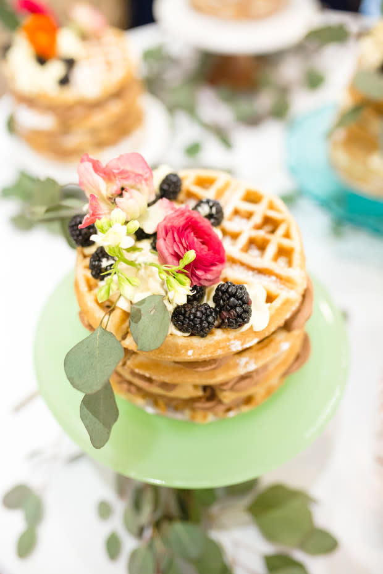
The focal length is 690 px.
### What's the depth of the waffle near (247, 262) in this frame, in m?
About 0.509 m

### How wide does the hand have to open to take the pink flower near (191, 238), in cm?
About 5.3 cm

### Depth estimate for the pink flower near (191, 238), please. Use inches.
About 17.2 in

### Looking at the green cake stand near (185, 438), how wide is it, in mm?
About 216 mm

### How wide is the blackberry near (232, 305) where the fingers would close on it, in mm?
About 24 mm

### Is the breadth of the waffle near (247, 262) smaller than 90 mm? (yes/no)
No

